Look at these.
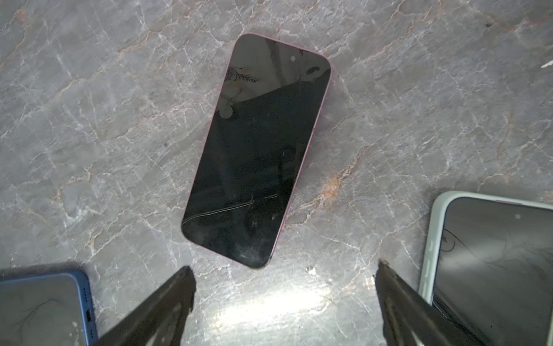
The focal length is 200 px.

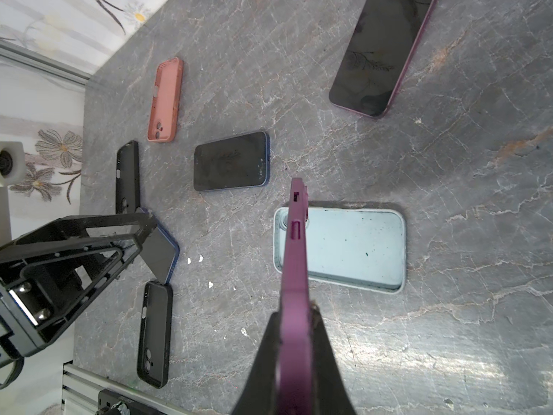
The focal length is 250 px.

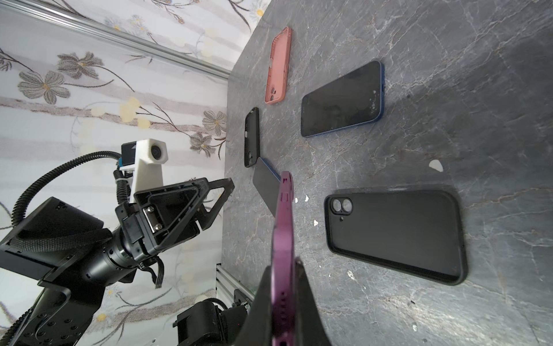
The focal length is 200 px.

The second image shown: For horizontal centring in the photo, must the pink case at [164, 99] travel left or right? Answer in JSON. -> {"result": "right"}
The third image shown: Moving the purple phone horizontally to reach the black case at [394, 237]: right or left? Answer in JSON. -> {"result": "right"}
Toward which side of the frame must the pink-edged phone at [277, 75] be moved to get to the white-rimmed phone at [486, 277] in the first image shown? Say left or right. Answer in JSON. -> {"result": "right"}
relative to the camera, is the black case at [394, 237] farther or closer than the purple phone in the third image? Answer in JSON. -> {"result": "farther"}
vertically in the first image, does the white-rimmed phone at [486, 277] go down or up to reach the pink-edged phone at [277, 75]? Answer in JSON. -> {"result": "up"}
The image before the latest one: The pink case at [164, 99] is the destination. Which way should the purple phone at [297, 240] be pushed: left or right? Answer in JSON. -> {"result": "left"}
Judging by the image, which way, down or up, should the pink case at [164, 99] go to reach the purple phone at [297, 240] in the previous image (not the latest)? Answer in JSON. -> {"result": "down"}
